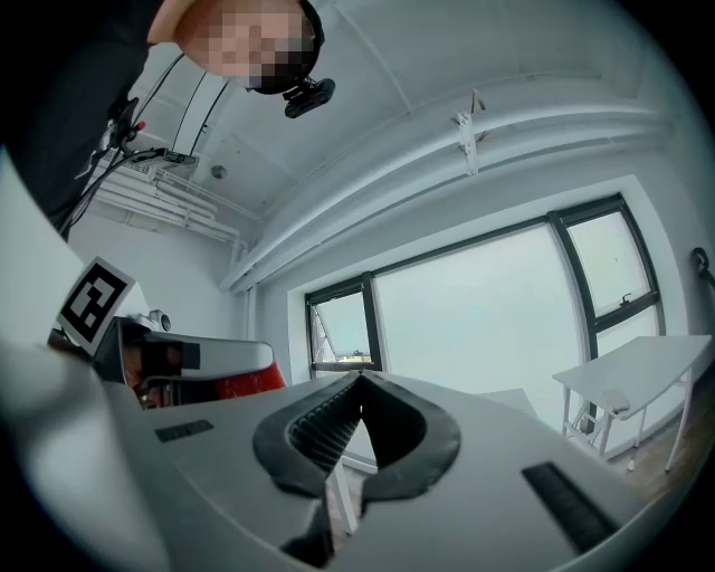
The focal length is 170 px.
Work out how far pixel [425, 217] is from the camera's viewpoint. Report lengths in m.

About 1.08 m.

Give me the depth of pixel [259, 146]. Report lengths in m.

It's about 1.47 m away.

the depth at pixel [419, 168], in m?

Roughly 0.81 m from the viewpoint.

